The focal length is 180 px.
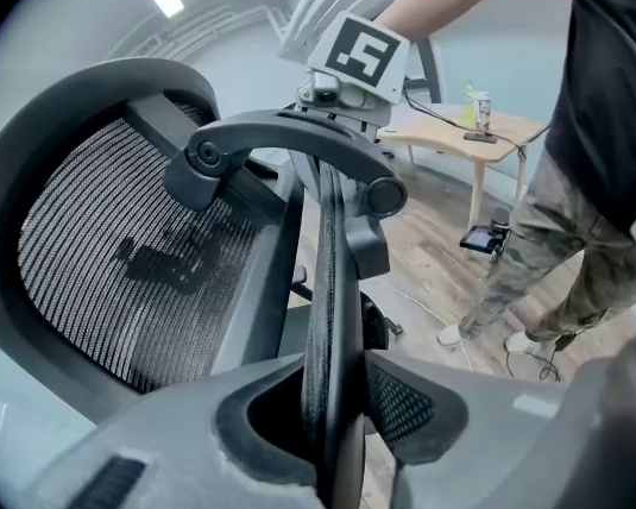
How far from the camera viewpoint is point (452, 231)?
1.125 m

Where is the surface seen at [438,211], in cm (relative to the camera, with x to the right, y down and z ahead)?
(100.1, -38.3, 129.9)

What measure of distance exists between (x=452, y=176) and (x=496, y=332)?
5.095 feet

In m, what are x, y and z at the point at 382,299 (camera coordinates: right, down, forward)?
(0.409, 0.286, 1.074)

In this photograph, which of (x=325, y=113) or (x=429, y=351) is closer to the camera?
(x=325, y=113)

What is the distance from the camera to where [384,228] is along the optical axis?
4.712 feet

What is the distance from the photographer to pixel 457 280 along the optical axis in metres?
0.908

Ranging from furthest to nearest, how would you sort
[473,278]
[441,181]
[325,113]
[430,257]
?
[441,181] → [430,257] → [473,278] → [325,113]

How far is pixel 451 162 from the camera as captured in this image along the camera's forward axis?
156.6 cm

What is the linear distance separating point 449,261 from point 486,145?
748 mm

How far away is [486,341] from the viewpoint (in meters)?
0.624

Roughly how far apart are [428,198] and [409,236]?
51.4 cm

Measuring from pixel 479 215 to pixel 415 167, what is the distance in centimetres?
105.0

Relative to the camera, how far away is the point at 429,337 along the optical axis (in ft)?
2.633

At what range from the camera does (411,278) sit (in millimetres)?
1060

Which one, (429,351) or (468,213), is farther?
(468,213)

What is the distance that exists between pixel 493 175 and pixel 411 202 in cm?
89.6

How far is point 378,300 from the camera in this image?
108.2cm

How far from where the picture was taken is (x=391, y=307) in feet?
3.323

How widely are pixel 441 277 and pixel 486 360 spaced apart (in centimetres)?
55.4

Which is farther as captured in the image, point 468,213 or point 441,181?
point 441,181

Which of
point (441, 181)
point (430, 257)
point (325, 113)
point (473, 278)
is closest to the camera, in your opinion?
point (325, 113)

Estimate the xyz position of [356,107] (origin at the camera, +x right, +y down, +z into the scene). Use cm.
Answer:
(3.8, -16.2, 16.4)
